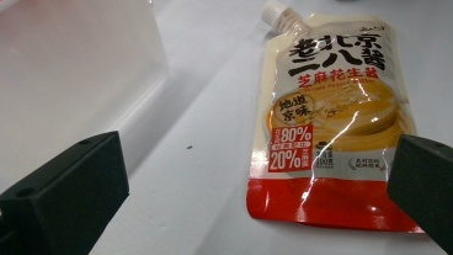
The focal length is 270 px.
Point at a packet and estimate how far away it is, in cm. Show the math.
Location: (334, 120)
Opposite edges: (259, 110), (412, 124)
Size in pixels = √((412 − 259)² + (124 − 110)²) = 154 px
Actual size ≈ 8.6 cm
Depth = focal length × actual size / size in pixels = 270 × 8.6 / 154 = 15.1 cm
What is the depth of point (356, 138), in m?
0.137
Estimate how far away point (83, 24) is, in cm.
13.5
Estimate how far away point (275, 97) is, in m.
0.169
